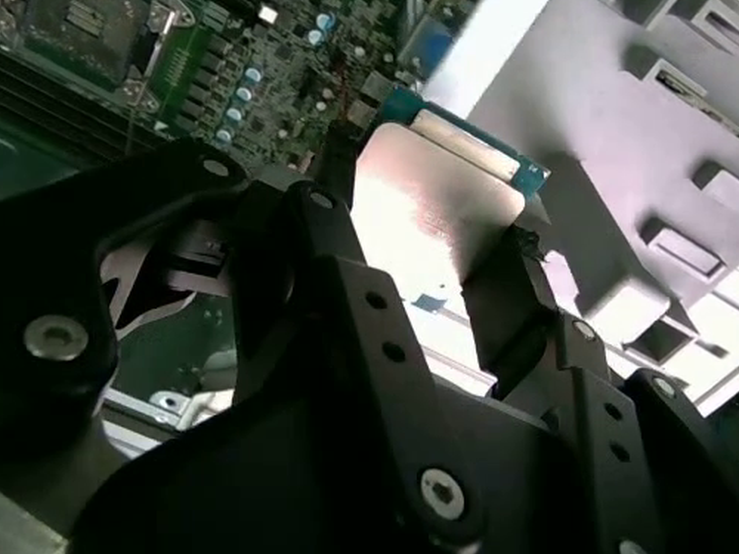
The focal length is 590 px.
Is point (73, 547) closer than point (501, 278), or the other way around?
point (73, 547)

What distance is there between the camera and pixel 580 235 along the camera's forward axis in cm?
29.6

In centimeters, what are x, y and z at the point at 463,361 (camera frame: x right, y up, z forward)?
(7.4, -6.6, 46.2)

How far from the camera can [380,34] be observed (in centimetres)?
30.7

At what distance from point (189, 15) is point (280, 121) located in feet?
0.240

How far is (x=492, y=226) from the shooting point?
0.147 m

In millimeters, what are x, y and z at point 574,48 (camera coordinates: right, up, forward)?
(115, 128, 320)

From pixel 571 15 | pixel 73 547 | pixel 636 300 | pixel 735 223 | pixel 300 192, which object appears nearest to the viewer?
pixel 73 547

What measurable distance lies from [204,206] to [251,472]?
5.0 centimetres

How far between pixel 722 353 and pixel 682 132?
201 mm

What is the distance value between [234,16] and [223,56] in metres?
0.022

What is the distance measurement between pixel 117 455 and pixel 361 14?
28.5 centimetres

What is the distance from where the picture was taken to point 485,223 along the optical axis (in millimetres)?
146

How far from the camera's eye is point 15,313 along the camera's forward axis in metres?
0.064

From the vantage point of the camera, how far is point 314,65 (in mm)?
318

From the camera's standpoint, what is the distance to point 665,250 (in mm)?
376

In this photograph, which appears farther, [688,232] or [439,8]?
[688,232]

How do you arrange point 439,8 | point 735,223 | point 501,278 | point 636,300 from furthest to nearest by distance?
point 735,223, point 636,300, point 439,8, point 501,278

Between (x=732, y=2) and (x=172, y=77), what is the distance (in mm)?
310

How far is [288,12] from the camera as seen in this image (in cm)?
30.1

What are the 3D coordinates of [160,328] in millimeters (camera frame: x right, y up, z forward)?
(-108, -26, 306)

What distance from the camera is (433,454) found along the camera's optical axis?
2.60 inches

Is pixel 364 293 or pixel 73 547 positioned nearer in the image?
pixel 73 547
